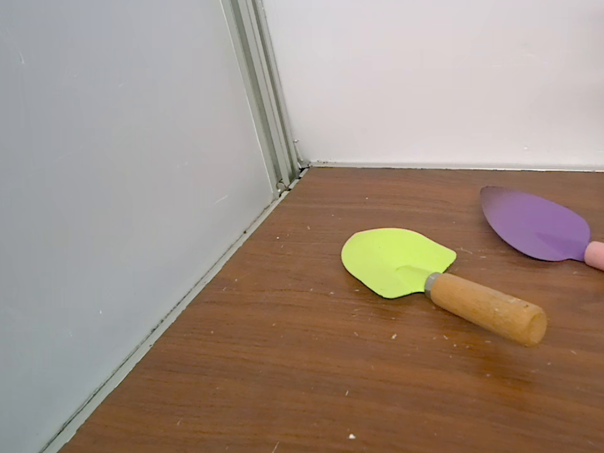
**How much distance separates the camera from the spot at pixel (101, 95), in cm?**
About 34.9 centimeters from the camera.

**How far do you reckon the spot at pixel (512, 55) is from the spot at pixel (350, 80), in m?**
approx 0.180 meters

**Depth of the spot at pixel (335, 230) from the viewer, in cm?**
Its depth is about 40.3 centimeters.

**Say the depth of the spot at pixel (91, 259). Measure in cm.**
About 34.5 centimeters from the camera.

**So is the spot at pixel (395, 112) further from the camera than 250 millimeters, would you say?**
yep

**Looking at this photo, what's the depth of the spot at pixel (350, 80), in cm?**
The depth is 48.7 centimeters.

